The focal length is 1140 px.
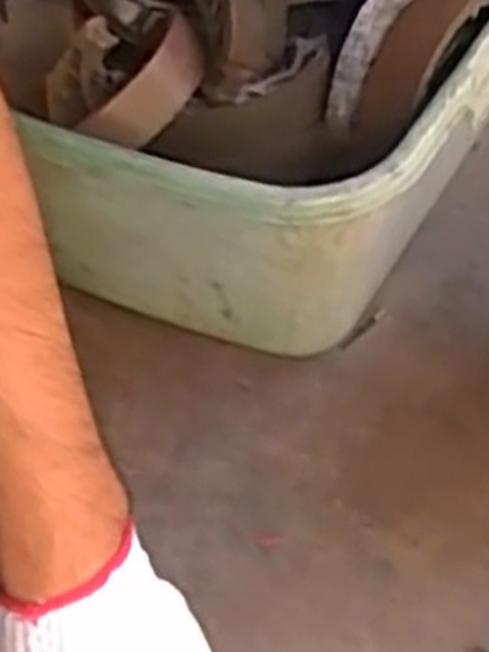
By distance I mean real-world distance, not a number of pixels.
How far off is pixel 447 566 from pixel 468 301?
160 millimetres

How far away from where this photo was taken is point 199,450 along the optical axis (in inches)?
23.43

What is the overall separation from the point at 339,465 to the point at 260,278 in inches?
4.40

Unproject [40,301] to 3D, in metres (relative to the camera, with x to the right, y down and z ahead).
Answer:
(-0.069, -0.008, 0.383)

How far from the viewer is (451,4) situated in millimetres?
546

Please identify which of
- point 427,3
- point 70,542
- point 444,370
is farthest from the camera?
point 444,370

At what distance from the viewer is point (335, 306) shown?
22.89 inches

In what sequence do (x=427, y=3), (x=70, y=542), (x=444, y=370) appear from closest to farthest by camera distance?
(x=70, y=542) → (x=427, y=3) → (x=444, y=370)

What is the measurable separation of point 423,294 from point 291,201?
0.627ft

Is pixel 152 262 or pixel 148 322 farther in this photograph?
pixel 148 322

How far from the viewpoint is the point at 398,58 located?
0.545 metres

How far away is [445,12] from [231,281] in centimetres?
16.2

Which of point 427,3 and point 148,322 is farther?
point 148,322

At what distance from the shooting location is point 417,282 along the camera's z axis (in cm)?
65.5

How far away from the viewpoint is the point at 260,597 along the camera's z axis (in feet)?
1.805

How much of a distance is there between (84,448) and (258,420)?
0.716ft

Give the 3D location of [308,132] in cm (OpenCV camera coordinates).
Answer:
(3.1, -9.5, 56.3)

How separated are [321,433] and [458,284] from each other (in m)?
0.126

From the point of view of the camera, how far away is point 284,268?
1.735 feet

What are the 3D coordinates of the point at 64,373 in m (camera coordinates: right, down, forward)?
(-0.062, 0.017, 0.392)

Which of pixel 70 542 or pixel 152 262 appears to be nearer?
pixel 70 542

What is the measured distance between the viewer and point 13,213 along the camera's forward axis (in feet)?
1.207

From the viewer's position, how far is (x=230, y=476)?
587 millimetres
